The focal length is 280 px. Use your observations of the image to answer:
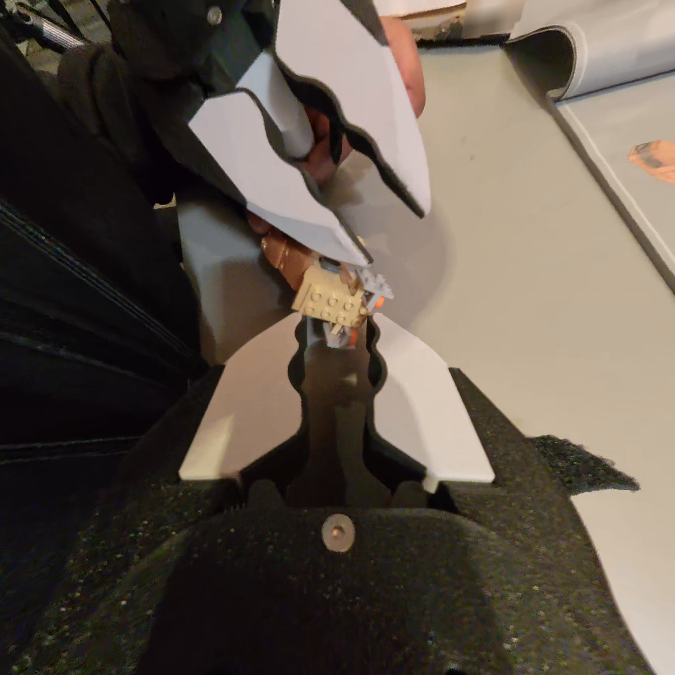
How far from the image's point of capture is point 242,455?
66 mm

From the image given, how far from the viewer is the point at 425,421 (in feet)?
0.25

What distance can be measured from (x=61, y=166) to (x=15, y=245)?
49 mm

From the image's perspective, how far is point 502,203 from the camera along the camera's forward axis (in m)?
0.19

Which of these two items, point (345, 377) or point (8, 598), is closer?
point (8, 598)

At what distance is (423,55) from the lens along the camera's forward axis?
0.831 ft

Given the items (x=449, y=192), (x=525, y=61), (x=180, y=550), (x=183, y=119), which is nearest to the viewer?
(x=180, y=550)

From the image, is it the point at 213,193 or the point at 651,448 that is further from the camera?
the point at 213,193

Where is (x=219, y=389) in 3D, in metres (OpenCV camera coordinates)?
(-0.035, 0.015, 0.084)

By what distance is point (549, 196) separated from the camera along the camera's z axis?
183 mm

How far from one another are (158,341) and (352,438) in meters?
0.11

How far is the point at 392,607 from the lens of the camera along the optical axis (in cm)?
4.2

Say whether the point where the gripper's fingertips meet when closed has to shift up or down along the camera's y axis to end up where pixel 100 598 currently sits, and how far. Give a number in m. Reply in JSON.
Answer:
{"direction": "down", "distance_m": 0.051}

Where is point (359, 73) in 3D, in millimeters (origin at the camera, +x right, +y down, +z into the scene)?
(8, -92, 99)

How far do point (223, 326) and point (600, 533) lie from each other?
21.8 centimetres

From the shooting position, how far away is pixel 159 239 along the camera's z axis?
172 millimetres

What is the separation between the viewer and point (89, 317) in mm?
109

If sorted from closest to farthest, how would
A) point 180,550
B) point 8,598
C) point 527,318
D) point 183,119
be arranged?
point 180,550 < point 8,598 < point 183,119 < point 527,318

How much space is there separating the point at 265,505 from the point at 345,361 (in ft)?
0.37

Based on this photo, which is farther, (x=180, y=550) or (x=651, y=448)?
(x=651, y=448)

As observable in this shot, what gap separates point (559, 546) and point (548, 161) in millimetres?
235

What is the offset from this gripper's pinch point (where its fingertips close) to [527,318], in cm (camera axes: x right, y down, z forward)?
(10.6, -0.1, 1.4)

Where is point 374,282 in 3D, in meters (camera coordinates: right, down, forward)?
(0.016, -0.023, 0.120)

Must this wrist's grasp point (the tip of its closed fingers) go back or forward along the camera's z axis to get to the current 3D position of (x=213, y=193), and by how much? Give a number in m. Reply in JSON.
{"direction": "forward", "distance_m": 0.086}

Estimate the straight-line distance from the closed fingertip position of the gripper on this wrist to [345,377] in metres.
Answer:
0.04

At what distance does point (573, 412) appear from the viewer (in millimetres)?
138

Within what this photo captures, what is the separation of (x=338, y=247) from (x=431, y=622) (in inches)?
4.17
